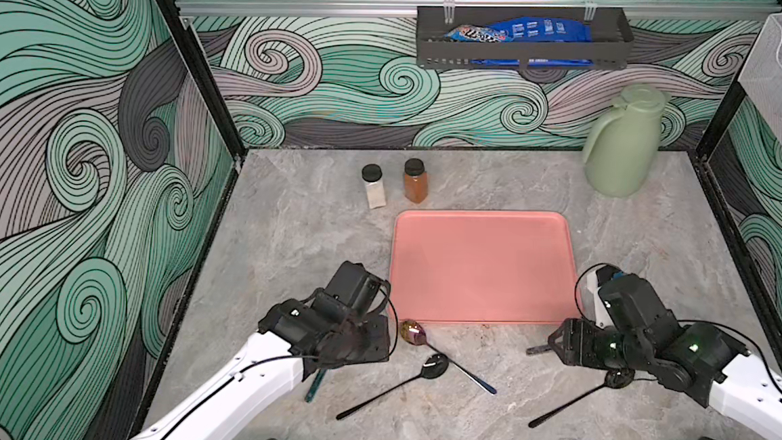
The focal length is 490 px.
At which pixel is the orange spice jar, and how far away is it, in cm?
(416, 177), 106.9 cm
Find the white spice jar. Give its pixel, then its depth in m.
(372, 172), 1.059 m
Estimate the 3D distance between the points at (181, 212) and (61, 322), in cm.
35.2
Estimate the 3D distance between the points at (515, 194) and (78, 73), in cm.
84.0
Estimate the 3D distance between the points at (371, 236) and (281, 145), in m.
0.39
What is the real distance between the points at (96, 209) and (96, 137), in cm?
11.5
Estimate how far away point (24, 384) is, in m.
0.65
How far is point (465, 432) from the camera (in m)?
0.82
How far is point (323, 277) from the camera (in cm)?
100.6
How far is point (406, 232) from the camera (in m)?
1.07
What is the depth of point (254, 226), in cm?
108.8
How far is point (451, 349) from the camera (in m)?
0.91
